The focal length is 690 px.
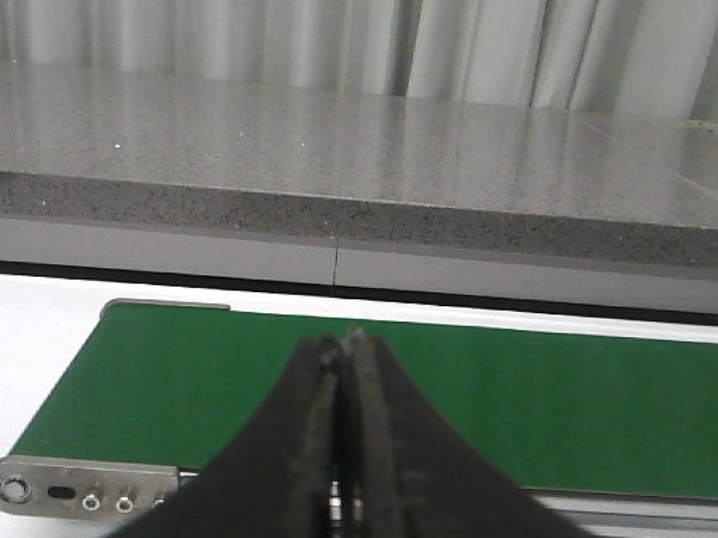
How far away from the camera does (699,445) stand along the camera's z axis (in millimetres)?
355

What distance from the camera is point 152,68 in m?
1.101

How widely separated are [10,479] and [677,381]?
35.2 centimetres

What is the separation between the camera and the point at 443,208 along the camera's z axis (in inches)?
23.31

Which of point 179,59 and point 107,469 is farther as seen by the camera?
point 179,59

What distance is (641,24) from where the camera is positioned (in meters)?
1.000

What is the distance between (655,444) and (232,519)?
0.333m

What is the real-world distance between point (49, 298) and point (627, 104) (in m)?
0.864

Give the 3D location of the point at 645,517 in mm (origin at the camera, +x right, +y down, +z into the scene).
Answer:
(125, 108, 316)

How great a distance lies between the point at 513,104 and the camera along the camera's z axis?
1.051 meters

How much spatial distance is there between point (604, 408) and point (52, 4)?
3.323 ft

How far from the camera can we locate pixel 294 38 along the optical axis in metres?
1.062

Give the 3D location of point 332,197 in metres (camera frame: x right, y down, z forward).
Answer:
(-0.023, -0.062, 0.589)

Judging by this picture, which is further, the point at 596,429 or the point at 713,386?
the point at 713,386

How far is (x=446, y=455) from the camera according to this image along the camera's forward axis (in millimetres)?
82

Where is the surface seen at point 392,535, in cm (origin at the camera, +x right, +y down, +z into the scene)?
(0.3, 2.6, 7.1)

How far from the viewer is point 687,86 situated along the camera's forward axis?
1030mm

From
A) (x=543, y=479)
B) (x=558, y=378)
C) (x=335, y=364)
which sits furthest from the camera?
(x=558, y=378)

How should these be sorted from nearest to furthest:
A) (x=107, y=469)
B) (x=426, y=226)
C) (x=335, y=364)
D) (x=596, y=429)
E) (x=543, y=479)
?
(x=335, y=364) → (x=107, y=469) → (x=543, y=479) → (x=596, y=429) → (x=426, y=226)

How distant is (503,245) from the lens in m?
0.611

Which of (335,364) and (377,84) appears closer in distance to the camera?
(335,364)

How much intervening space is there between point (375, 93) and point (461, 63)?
5.92 inches

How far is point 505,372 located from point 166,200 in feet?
1.089
